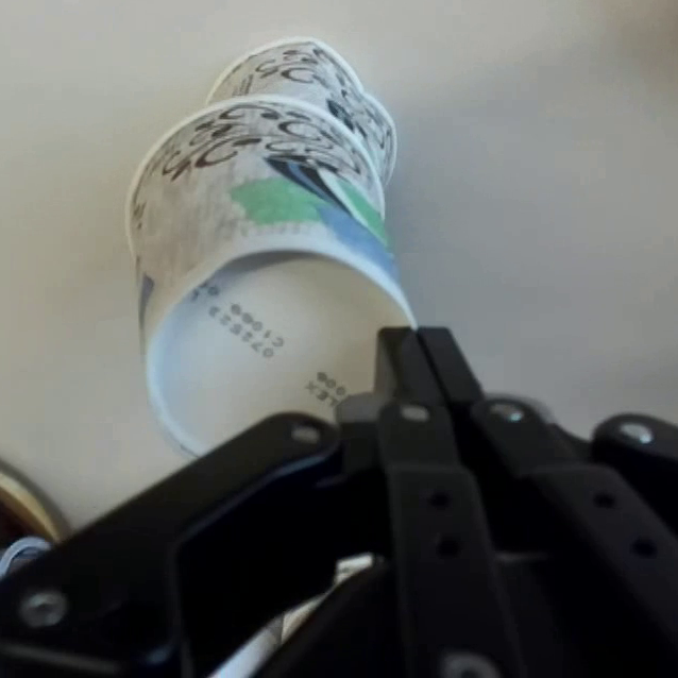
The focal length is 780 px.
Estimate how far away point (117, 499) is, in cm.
44.4
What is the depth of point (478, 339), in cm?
38.0
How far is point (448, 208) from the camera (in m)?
0.354
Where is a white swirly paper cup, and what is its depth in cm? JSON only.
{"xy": [291, 68], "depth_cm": 29.8}
